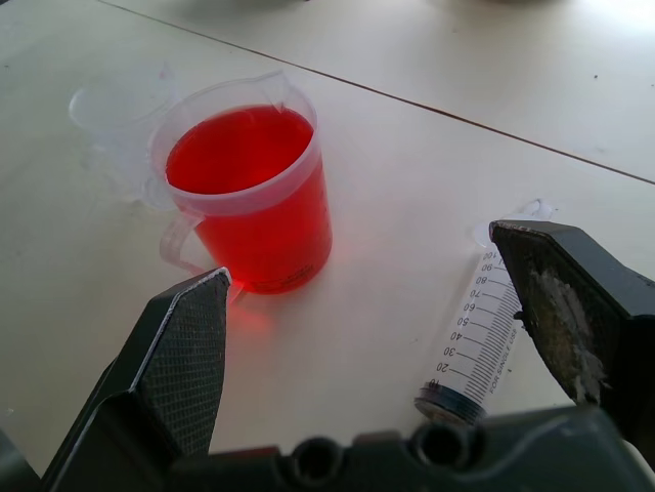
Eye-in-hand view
**Compute the norm of the vector from the red liquid at 241,150 to pixel 468,69. Give it in inches. Leave out the unit.**
9.7

**Work out which of the red liquid at 241,150 and pixel 403,247 is closer to the camera.**
red liquid at 241,150

**how far away is pixel 449,138 from pixel 84,55
Give it in inches. Leave out the unit.**
15.3

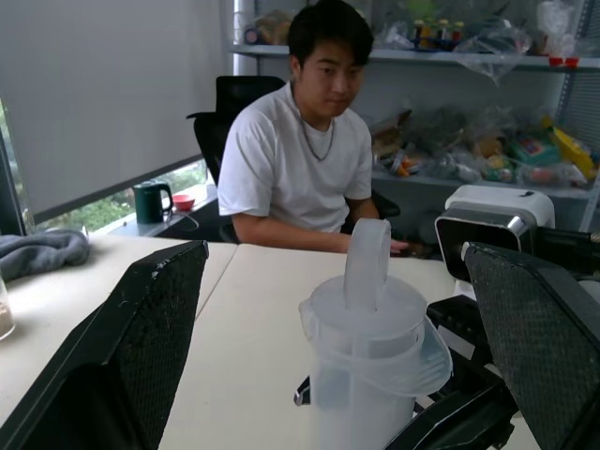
**Compute the norm of the vector from pixel 564,34 to the person at 300,159. Give it in inches. Leave out the unit.**
42.6

**Work out which of the person at 300,159 and pixel 359,328 is closer to the camera.**
pixel 359,328

**how far away is pixel 577,50 from pixel 359,328
Give it in inches. Leave out the unit.**
64.2

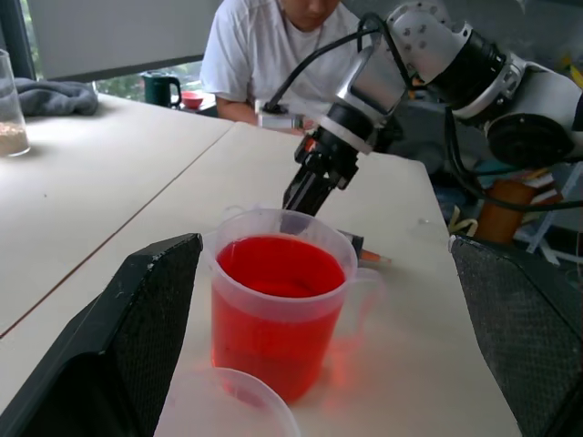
**Compute the norm of the vector from pixel 378,96 to the white shirt at 274,55. Give it in inches. Leave out the unit.**
27.1

**Work out which of pixel 245,59 and pixel 168,184 is closer to the camera.**
pixel 168,184

**how far away is pixel 202,150 from pixel 132,333
Give it in inches. Leave out the unit.**
21.4

